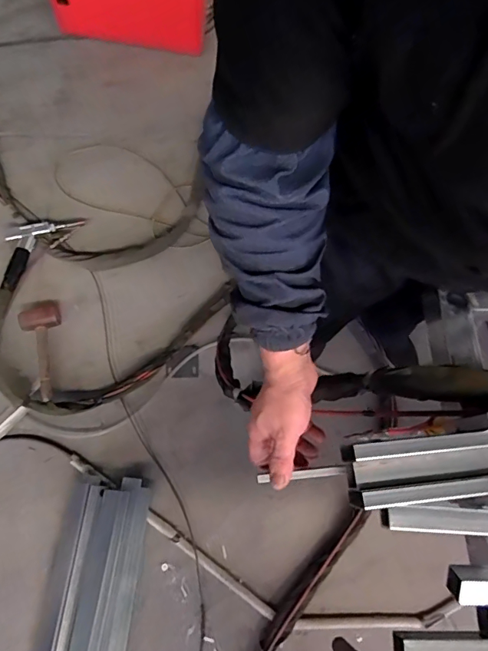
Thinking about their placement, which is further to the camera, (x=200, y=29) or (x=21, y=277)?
(x=200, y=29)

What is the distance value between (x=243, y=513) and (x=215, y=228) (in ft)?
3.369

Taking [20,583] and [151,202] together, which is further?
[151,202]

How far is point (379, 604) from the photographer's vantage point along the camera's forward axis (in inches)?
46.92

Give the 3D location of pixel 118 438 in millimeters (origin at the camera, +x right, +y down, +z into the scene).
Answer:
(-372, 335, 1297)

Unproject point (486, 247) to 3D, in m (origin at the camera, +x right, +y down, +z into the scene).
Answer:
(0.196, -0.063, 0.354)

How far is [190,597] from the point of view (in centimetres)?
117.4

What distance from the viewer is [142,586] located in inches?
46.03

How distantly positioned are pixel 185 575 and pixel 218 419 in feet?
1.385

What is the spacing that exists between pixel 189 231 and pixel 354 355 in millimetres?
714

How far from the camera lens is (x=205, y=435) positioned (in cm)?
129.1

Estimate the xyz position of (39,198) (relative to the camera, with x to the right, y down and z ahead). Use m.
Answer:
(-0.752, -0.467, 1.609)

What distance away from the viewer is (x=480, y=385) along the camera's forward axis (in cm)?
59.9

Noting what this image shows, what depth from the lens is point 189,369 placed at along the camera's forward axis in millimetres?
1378

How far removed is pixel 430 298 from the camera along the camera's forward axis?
2.282ft

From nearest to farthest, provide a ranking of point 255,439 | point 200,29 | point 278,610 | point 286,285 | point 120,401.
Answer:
1. point 286,285
2. point 255,439
3. point 278,610
4. point 120,401
5. point 200,29

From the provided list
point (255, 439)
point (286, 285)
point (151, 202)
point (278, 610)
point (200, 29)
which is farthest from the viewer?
point (200, 29)

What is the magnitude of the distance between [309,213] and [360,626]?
1.206 m

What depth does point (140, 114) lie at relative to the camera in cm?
173.8

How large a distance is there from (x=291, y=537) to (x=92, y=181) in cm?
136.9

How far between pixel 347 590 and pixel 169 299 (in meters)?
1.005

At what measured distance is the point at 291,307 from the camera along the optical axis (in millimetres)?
451
